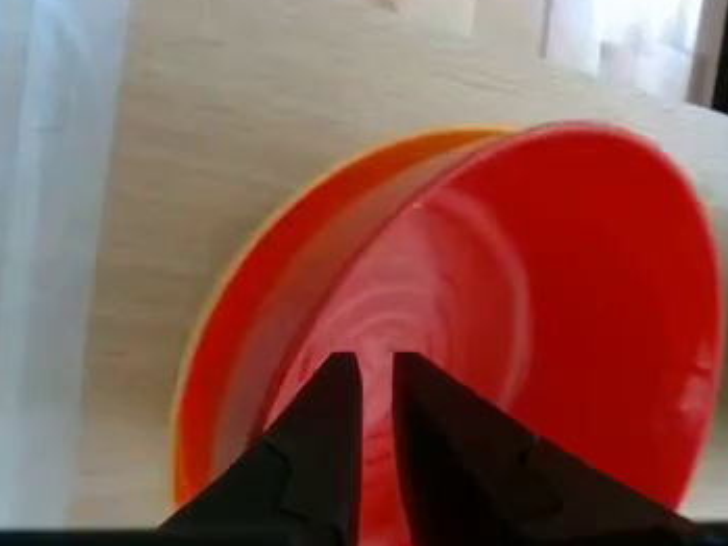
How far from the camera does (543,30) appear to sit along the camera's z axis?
1.240 feet

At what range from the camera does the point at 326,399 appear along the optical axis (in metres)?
0.087

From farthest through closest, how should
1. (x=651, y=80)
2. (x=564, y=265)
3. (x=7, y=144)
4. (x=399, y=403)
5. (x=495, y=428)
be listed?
(x=651, y=80), (x=564, y=265), (x=7, y=144), (x=399, y=403), (x=495, y=428)

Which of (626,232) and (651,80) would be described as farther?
(651,80)

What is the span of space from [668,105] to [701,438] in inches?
4.27

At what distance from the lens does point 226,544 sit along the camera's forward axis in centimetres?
3.4

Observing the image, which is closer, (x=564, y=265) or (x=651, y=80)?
(x=564, y=265)

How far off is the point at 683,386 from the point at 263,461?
0.381 feet

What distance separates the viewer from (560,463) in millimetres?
71

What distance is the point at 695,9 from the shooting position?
0.430m

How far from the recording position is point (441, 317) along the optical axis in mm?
165

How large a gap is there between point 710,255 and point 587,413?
0.047 m

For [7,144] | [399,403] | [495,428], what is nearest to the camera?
[495,428]

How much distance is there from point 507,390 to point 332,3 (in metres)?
0.105

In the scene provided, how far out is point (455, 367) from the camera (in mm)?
170

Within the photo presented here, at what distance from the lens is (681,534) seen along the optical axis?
41mm

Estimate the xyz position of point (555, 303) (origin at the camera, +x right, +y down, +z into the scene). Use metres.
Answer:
(0.046, 0.007, 0.167)

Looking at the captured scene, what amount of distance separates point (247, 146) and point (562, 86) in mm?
93

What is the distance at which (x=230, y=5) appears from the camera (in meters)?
0.150

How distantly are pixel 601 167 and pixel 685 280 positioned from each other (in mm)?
32

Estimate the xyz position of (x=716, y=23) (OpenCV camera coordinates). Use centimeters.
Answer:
(22.2, -15.7, 43.9)

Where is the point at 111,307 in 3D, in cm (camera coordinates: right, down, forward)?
(-5.5, 0.8, 14.6)
